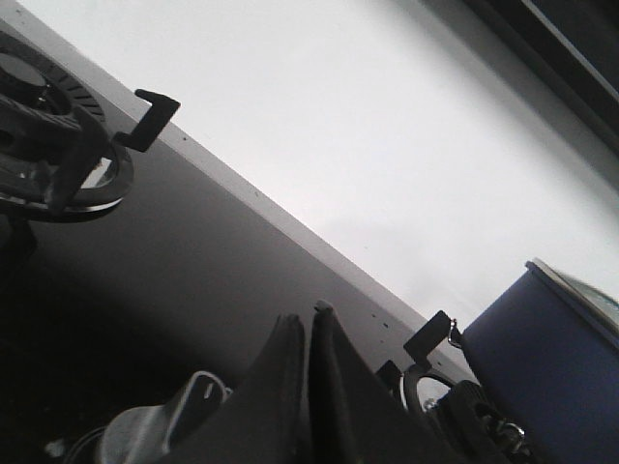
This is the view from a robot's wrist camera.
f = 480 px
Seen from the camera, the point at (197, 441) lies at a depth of 2.5 in.
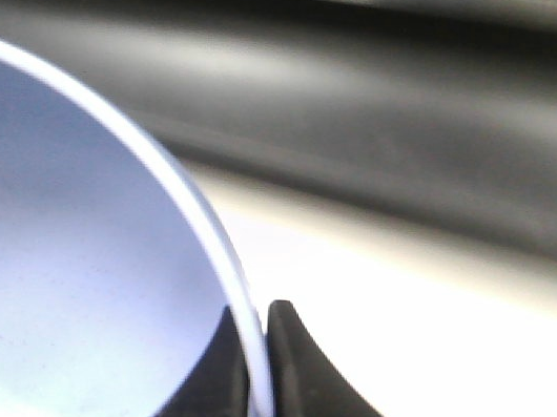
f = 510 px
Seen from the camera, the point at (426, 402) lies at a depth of 15.5 in.
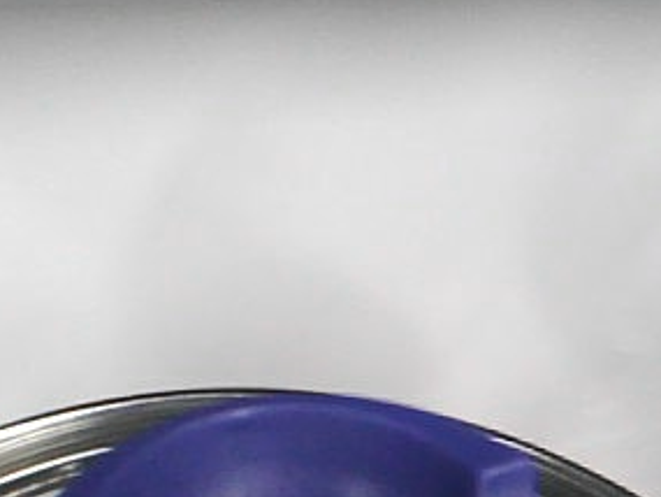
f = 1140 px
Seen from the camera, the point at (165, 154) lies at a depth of 13.9 in.
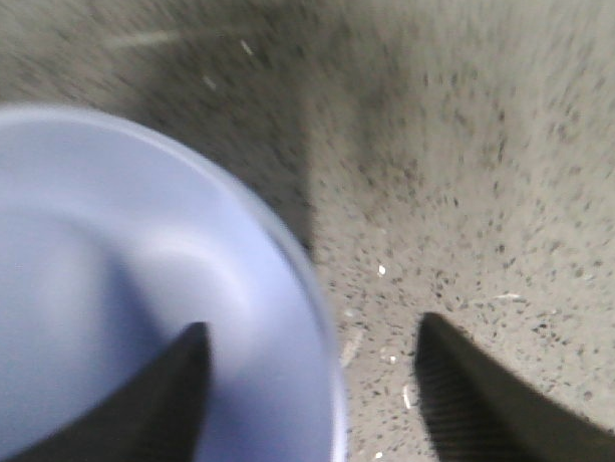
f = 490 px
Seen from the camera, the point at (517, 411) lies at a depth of 2.9 in.
